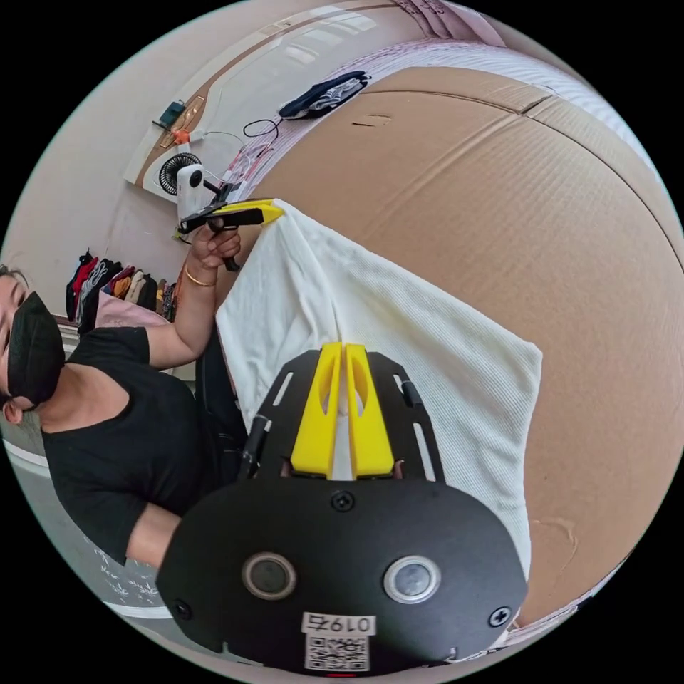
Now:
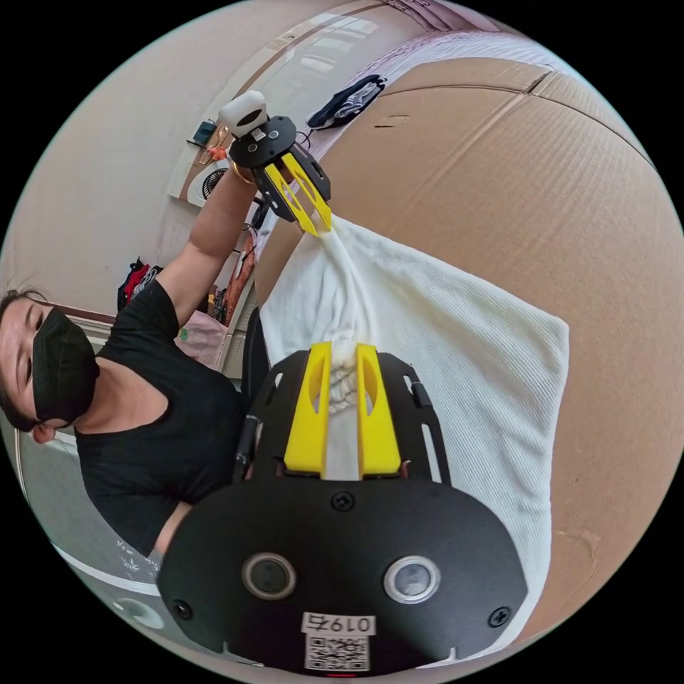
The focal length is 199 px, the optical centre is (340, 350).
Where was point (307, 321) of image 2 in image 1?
[271, 330]
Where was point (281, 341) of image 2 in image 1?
[242, 348]
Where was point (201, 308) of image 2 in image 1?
[148, 305]
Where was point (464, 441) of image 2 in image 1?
[444, 453]
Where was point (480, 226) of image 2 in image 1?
[461, 245]
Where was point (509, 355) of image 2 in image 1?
[486, 377]
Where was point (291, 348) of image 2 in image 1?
[253, 355]
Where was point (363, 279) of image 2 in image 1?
[334, 289]
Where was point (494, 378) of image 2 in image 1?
[471, 396]
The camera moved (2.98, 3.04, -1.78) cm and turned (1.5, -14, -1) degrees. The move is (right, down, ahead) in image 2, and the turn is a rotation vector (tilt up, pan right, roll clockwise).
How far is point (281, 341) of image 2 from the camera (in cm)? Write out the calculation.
Match in image 1: (242, 348)
Lens distortion: too large to triangulate
Estimated depth ≈ 51.1 cm
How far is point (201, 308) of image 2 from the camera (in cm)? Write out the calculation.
Match in image 1: (148, 305)
Lens distortion: too large to triangulate
Estimated depth ≈ 162.1 cm
